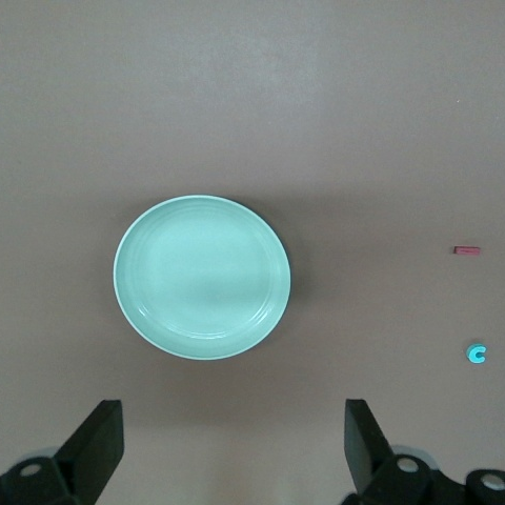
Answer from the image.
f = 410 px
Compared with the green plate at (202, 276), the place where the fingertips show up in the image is lower.
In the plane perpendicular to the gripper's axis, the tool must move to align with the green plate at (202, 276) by 6 centimetres to the left and 1 centimetre up.
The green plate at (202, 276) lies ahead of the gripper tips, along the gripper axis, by 32 centimetres.
